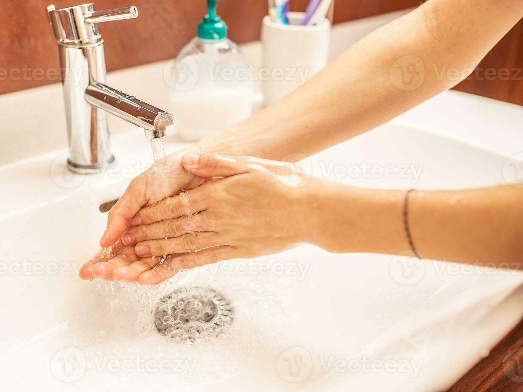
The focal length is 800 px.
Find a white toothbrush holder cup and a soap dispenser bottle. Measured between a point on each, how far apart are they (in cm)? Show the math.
White toothbrush holder cup: at (291, 54), depth ≈ 94.8 cm
Soap dispenser bottle: at (210, 78), depth ≈ 90.0 cm
Offset across the image ≈ 10.2 cm
Depth offset = 94.8 - 90.0 = 4.8 cm
Distance = √(offset across the image² + depth offset²) = √(10.2² + 4.8²) = 11.3 cm
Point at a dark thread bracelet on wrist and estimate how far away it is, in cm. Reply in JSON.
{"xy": [408, 227], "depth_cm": 64.2}
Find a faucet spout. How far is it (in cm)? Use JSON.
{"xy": [94, 88], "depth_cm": 76.5}
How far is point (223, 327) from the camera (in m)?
0.772
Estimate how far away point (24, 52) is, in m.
0.823
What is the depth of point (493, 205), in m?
0.613
